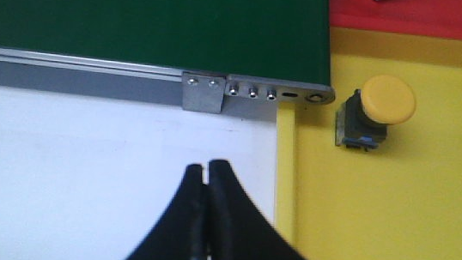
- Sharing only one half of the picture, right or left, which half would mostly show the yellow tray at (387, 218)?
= right
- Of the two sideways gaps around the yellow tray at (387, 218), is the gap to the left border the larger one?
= yes
